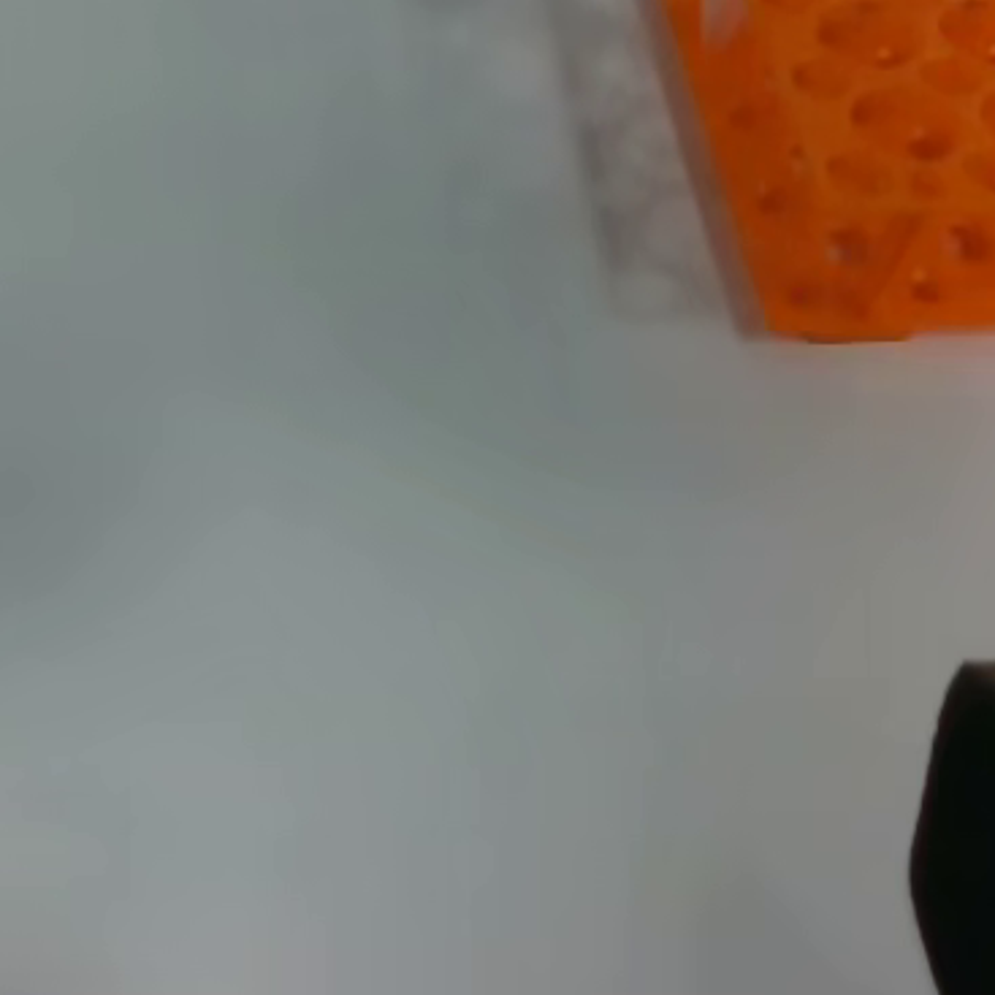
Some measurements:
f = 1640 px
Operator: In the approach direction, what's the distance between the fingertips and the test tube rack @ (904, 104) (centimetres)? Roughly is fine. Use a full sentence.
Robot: The test tube rack @ (904, 104) lies ahead of the gripper tips, along the gripper axis, by 31cm.
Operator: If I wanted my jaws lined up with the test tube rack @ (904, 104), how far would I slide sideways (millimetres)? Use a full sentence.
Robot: The side offset from the fingertips to the test tube rack @ (904, 104) works out to 162mm right.
